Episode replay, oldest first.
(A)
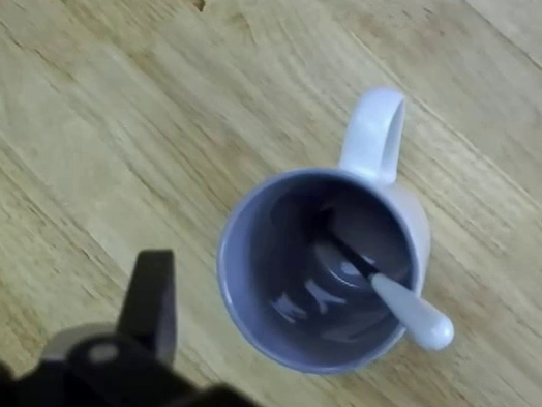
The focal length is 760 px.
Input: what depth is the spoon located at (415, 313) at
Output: 272 mm.
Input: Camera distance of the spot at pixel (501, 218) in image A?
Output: 408 mm.
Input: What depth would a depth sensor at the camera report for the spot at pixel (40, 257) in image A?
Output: 495 mm.
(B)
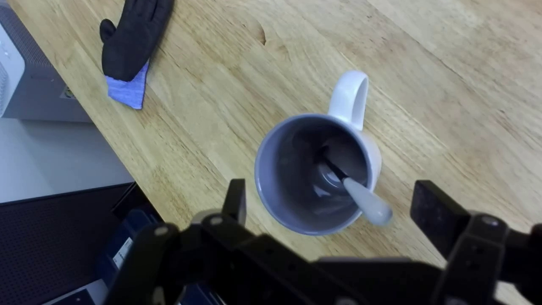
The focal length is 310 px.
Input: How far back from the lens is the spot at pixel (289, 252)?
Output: 91 mm.
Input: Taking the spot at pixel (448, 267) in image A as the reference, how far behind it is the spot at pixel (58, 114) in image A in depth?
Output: 65 mm.
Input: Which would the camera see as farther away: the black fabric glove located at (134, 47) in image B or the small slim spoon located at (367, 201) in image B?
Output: The black fabric glove.
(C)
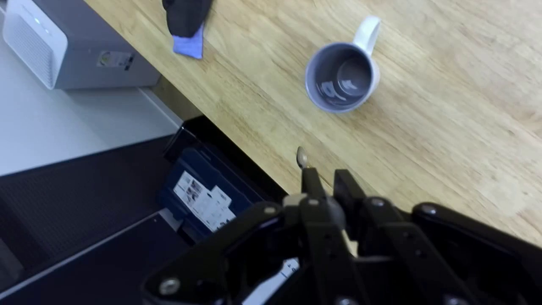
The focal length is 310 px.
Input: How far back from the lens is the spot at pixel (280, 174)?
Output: 582 mm.
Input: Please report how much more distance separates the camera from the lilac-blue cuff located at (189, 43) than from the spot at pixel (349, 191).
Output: 445 mm.
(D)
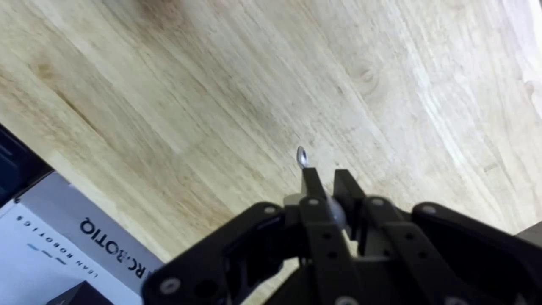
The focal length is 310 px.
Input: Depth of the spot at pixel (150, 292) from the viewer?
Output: 80 mm.
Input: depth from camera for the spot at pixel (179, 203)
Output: 377 mm.
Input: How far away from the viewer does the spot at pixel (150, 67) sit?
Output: 312 mm.
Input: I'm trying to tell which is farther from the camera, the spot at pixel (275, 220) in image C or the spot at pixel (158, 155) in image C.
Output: The spot at pixel (158, 155) in image C.
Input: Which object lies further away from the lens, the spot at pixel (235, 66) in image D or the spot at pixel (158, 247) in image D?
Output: The spot at pixel (158, 247) in image D.
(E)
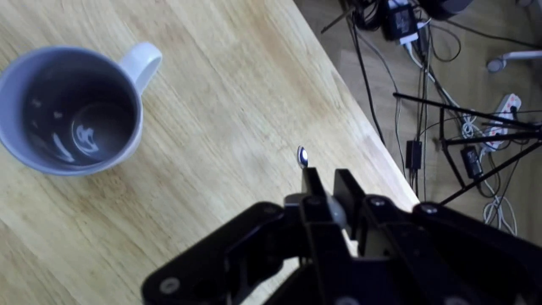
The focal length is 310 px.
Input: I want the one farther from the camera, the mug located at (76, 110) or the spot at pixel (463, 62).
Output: The spot at pixel (463, 62).
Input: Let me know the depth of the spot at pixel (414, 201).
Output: 451 mm.
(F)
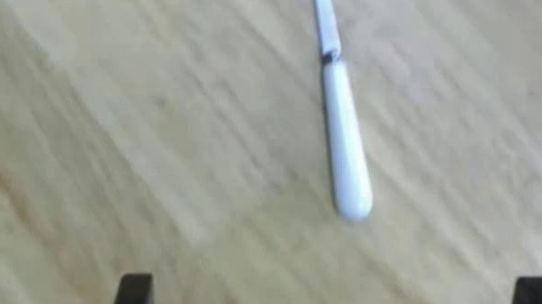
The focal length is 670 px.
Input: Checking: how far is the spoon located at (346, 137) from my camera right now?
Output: 262 mm.
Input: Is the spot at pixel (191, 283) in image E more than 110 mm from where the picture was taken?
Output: No.
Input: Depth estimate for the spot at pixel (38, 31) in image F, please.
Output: 268 mm.
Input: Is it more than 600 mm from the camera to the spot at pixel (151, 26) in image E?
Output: No.
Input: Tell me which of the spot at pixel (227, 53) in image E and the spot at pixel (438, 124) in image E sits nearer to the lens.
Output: The spot at pixel (227, 53) in image E.
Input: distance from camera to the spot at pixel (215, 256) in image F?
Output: 267 mm.
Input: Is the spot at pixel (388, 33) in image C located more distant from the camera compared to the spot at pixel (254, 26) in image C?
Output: No.
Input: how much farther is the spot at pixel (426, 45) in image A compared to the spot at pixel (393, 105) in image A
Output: 88 mm.
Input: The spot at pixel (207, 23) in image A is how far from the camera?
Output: 448 mm.
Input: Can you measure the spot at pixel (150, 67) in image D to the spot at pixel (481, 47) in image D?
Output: 342 mm.
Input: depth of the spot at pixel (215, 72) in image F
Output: 266 mm.
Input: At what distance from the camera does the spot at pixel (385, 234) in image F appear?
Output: 265 mm.
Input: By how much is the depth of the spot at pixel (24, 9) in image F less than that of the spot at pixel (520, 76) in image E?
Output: 1305 mm.
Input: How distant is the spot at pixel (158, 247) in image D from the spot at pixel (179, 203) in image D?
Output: 75 mm.
